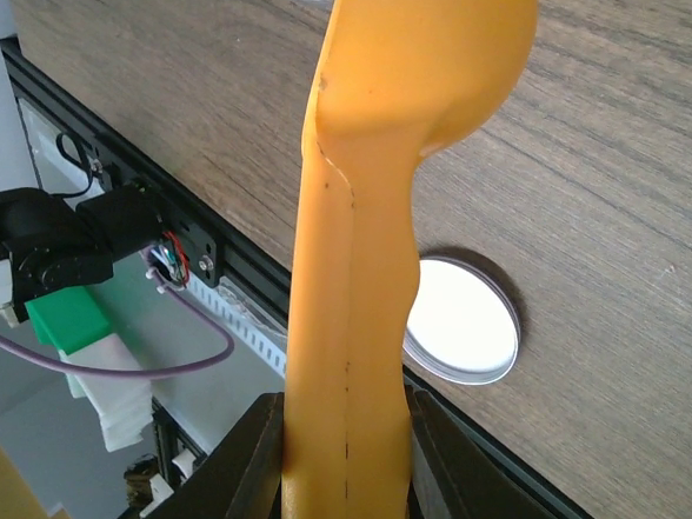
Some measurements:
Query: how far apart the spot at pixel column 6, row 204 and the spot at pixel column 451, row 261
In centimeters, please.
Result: 34.2 centimeters
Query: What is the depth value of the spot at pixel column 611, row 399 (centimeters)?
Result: 23.8 centimeters
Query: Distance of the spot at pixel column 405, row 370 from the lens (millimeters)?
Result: 328 millimeters
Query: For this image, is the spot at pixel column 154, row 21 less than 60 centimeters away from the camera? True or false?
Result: True
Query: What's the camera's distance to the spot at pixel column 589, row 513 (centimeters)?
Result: 27.9 centimeters
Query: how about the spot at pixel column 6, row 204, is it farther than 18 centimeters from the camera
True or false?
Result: True
